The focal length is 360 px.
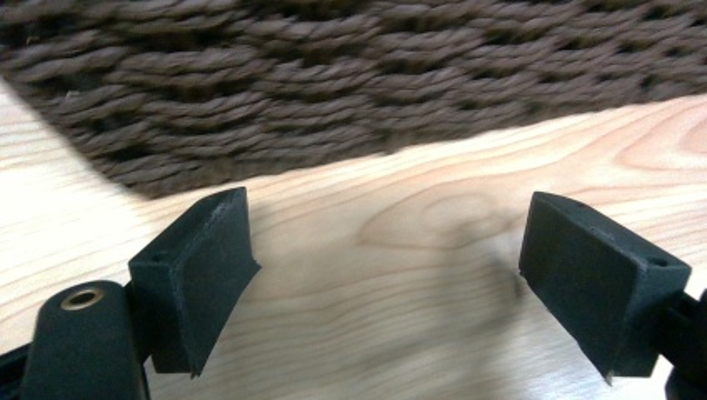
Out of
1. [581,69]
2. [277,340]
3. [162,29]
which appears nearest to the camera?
[162,29]

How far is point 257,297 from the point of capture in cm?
9.7

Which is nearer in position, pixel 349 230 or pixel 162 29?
pixel 162 29

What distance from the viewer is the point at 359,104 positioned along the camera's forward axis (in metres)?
0.101

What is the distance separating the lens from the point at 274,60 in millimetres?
83

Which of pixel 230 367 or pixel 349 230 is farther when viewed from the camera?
pixel 349 230

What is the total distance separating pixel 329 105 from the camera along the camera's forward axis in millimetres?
98

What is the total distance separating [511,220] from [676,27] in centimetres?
7.8

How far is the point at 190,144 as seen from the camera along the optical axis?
9.6cm

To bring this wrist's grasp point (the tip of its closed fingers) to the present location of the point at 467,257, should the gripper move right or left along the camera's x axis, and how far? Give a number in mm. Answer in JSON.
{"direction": "right", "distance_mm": 24}

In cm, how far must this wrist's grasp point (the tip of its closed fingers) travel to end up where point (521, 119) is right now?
6.5

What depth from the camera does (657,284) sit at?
0.061 metres

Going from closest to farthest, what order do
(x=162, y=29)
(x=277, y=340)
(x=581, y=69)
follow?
(x=162, y=29) → (x=277, y=340) → (x=581, y=69)

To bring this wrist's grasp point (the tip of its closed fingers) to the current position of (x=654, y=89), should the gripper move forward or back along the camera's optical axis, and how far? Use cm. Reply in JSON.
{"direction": "forward", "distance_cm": 2.2}

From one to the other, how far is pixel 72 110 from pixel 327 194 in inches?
2.62

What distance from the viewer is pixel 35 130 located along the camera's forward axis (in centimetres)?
12.1

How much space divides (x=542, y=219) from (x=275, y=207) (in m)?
0.073

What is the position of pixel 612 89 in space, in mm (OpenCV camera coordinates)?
(93, -40, 128)

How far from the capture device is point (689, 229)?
0.116 meters

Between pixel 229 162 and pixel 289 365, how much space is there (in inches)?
2.30

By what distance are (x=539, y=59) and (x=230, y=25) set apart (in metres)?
0.086

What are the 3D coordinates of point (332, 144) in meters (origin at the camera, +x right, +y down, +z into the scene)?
(-0.006, -0.017, 0.111)

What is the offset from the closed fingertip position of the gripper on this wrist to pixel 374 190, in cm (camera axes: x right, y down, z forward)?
(-0.3, -1.1, 0.2)

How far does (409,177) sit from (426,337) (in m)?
0.050

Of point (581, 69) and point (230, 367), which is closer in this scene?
point (230, 367)

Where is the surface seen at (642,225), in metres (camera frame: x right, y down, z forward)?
(0.094, 0.008, 0.116)

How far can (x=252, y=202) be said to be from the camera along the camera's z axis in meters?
0.112
